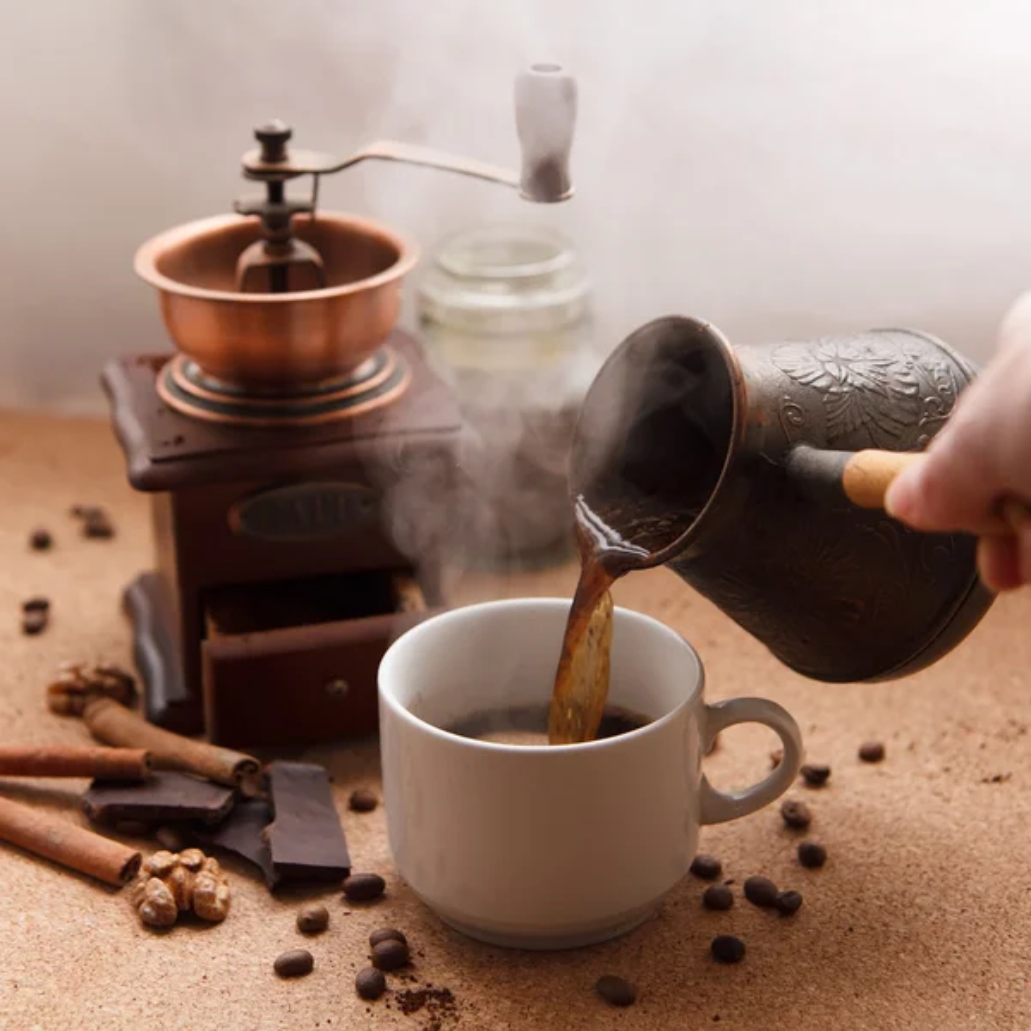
[request] The length of the glass jar lid at (504,280) is what? Give it in millimeters.
[reply] 57 mm
[request] Give your best guess for how wide the manual coffee grinder at (294,442) is. Give it in millimeters.
[reply] 107 mm
[request] How much is the width of the cinnamon stick at (167,744)? Give it in millimeters.
[reply] 12 mm
[request] The turkish coffee pot at (784,487) is how far from the camera? Give it in millimeters.
[reply] 567 mm
